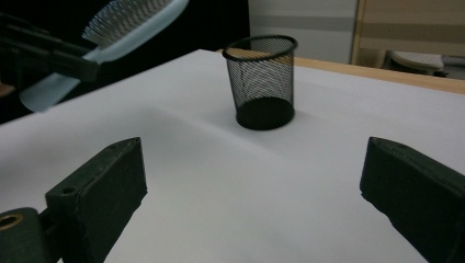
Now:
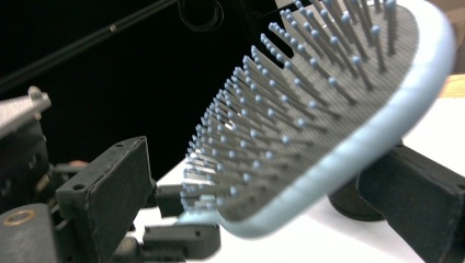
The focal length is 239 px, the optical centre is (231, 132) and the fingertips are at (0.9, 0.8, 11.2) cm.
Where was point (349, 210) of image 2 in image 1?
[247, 123]
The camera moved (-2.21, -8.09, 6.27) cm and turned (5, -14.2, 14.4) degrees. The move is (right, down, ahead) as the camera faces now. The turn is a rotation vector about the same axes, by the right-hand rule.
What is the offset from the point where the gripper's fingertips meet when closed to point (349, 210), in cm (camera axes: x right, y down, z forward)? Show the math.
Same point in image 1: (247, 123)
Lens distortion: small
Corrected for the turn = (247, 123) rotated by (-5, 14.2, -14.4) degrees = (308, 132)
Disparity in y = 132 - 210 = -78 px
Pixels from centre = 132 - 132 = 0 px
Depth = (focal length * move down - pixels from centre * move ahead) / disparity = (239 * (-8.09) - 0 * 6.27) / (-78) = (-1933.51 - 0) / (-78) = -1933.51 / (-78) = 24.8 cm
Right of the camera ~ 12.3 cm
Down from the camera ~ 8.2 cm
From the fingertips = (right, down, depth) - fingertips = (12.3, 8.2, 24.8) - (0.9, 0.8, 11.2) = (11.4, 7.4, 13.6) cm
Between the fingers? no
